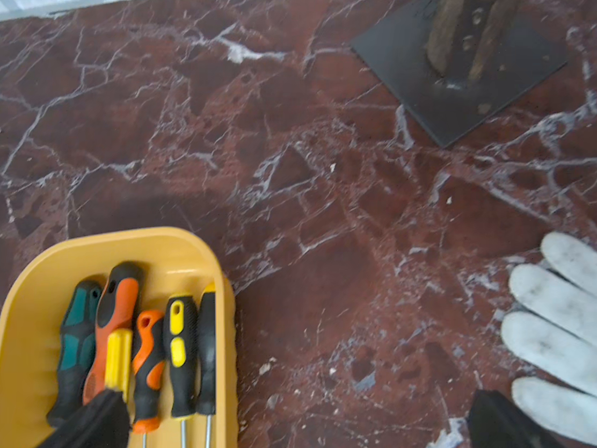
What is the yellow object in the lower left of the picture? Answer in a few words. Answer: A plastic tray
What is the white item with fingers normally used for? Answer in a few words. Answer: Protecting the hands
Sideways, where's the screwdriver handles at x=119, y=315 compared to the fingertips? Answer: 140 millimetres left
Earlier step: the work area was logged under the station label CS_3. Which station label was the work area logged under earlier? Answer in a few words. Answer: CS_3
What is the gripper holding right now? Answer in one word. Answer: Nothing
